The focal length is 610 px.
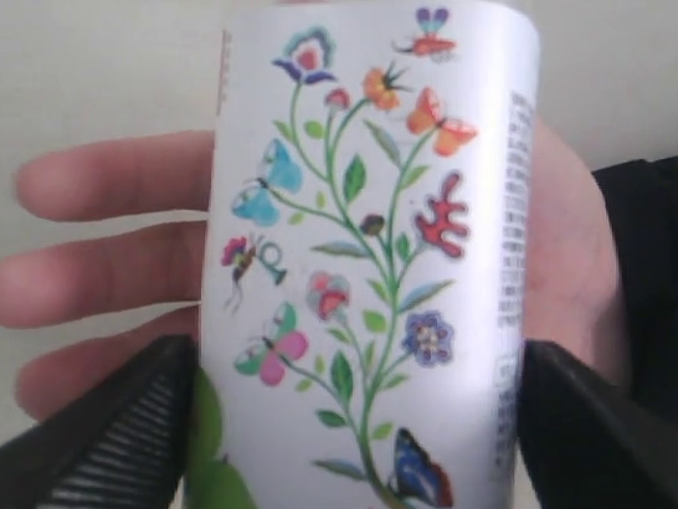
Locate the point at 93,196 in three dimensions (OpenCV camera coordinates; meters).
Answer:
(-0.053, -0.013, 0.135)

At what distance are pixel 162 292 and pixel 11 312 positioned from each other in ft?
0.12

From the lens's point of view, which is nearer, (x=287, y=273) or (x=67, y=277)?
(x=287, y=273)

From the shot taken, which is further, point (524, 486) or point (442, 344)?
point (524, 486)

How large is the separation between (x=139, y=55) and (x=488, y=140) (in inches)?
7.52

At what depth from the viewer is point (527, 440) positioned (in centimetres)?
11.6

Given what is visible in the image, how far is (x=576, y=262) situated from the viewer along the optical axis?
16.8 centimetres

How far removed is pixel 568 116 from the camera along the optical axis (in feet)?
0.85

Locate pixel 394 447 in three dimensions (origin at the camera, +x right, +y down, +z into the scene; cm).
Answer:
(0.8, 2.9, 9.4)

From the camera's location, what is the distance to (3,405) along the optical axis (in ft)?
0.79

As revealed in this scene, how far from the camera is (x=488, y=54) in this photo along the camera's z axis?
0.10 meters

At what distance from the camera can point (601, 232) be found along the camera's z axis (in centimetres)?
17.3

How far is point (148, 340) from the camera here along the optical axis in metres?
0.14

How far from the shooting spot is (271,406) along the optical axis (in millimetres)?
96

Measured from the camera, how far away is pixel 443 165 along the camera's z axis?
0.10 m

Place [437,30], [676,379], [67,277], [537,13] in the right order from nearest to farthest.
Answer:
[437,30]
[67,277]
[676,379]
[537,13]

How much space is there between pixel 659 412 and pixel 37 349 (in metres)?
0.22

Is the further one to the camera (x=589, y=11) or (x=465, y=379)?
(x=589, y=11)

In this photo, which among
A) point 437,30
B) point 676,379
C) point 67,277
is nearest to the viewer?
point 437,30

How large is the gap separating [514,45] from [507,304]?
4.3 centimetres

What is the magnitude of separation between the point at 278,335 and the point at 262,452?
0.02m

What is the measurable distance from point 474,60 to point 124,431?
7.6 centimetres

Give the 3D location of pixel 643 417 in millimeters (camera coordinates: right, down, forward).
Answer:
(44, 23, 88)
